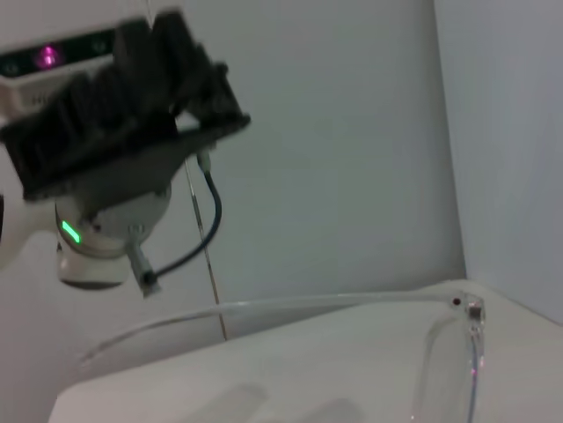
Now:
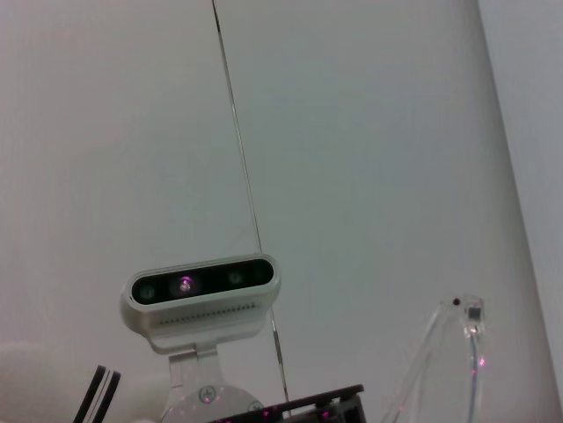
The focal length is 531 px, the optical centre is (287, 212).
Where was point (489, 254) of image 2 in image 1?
[404, 115]
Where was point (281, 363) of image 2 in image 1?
[201, 225]
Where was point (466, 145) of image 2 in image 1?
out of view
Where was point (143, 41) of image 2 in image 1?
out of view
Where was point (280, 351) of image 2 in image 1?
[197, 216]
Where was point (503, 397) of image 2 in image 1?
[410, 250]
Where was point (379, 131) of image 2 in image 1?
out of view
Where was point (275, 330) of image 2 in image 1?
[194, 195]
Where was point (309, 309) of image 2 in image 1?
[225, 175]
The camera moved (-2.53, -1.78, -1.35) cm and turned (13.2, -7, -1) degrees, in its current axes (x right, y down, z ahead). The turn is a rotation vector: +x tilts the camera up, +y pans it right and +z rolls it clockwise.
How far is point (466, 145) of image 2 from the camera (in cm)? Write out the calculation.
Match in image 1: out of view, so can't triangulate
Depth ≈ 75.1 cm
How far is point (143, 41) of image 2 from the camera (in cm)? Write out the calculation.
Match in image 1: out of view, so can't triangulate
Depth ≈ 70.9 cm
